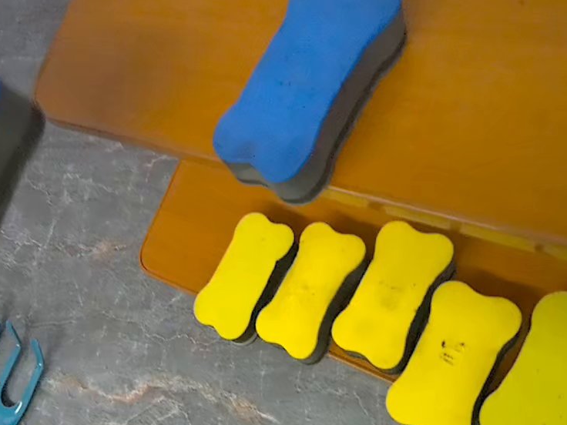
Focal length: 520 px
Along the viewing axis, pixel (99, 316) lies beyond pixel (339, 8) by 0.177 metres.
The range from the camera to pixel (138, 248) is 0.378 metres.
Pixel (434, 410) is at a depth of 0.255 metres.
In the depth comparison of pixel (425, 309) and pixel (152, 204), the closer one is pixel (425, 309).
